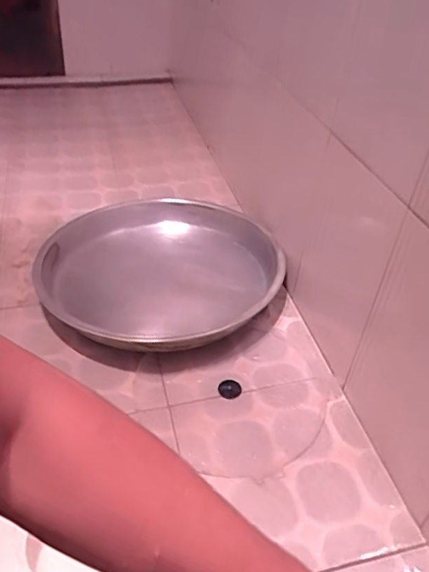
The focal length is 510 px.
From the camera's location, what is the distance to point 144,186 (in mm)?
1136

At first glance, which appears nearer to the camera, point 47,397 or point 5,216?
point 47,397

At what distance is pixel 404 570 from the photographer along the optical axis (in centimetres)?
54.9

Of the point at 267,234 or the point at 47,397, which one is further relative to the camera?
the point at 267,234

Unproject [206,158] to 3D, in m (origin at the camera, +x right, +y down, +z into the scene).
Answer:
(-0.018, -0.309, 1.233)

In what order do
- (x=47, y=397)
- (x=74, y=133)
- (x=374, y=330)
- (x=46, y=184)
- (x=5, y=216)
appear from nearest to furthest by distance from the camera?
(x=47, y=397) < (x=374, y=330) < (x=5, y=216) < (x=46, y=184) < (x=74, y=133)

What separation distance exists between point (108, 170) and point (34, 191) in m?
0.172

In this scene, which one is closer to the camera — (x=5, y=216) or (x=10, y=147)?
(x=5, y=216)

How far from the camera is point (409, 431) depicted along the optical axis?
0.812 metres

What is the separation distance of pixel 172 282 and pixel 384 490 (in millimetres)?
474

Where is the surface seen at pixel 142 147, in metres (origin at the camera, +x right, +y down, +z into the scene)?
(-0.191, -0.367, 1.345)

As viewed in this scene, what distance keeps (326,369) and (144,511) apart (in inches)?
19.72

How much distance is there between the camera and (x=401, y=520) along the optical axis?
1.897 ft

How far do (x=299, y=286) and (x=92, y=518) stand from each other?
2.159ft

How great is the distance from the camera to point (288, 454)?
64.4 cm

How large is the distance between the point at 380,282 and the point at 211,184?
0.546 meters

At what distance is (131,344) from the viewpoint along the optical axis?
0.726m

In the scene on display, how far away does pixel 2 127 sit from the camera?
4.163ft

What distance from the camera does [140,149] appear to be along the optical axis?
1.342 m

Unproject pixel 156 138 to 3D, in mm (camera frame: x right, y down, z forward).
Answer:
(-153, -391, 1351)

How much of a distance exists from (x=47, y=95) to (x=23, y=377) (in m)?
1.323

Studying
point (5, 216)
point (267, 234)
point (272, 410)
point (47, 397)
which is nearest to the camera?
point (47, 397)

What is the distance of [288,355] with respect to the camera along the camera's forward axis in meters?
0.776
